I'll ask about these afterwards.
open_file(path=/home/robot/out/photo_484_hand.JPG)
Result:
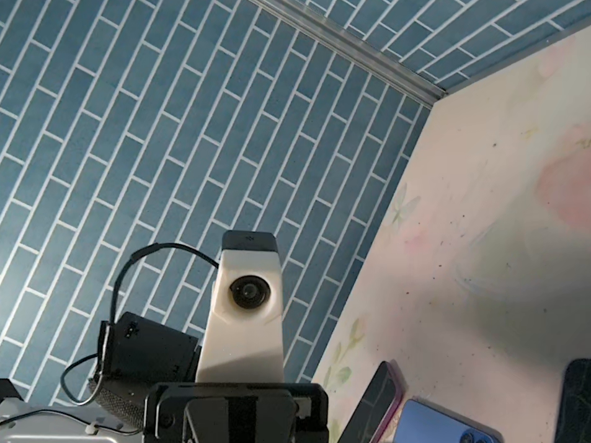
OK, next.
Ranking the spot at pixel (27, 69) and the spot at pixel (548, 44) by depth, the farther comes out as the spot at pixel (27, 69).
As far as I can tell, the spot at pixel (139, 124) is 78 cm from the camera.
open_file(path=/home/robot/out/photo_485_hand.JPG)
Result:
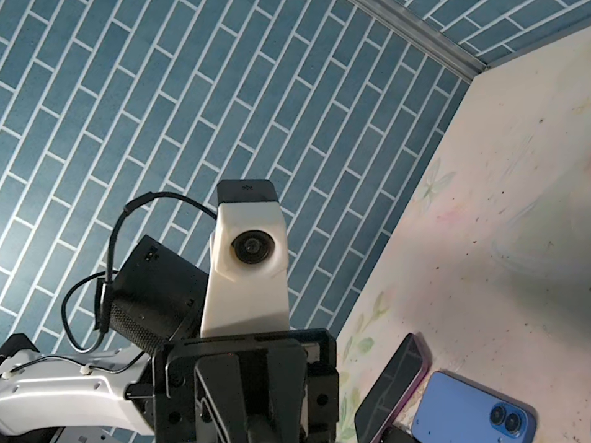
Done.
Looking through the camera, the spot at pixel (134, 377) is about 33 cm away.
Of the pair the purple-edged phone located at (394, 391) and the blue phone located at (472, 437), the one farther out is the purple-edged phone.
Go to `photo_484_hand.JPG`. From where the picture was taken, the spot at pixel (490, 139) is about 55 cm away.
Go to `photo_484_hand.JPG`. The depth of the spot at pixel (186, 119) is 79 cm.
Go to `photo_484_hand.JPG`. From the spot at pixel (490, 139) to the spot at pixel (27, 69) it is 77 cm.
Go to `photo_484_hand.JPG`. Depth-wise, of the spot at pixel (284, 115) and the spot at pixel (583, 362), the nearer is the spot at pixel (583, 362).
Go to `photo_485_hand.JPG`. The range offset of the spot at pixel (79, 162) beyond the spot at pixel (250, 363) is 57 cm.
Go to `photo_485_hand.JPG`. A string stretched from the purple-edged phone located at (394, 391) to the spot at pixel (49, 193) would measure 67 cm.
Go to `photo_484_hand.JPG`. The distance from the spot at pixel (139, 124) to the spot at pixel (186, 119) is 8 cm.
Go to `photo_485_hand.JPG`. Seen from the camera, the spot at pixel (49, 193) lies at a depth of 76 cm.
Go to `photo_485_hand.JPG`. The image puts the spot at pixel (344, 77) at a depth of 81 cm.
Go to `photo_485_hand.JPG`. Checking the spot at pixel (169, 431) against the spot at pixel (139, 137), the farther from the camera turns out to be the spot at pixel (139, 137).
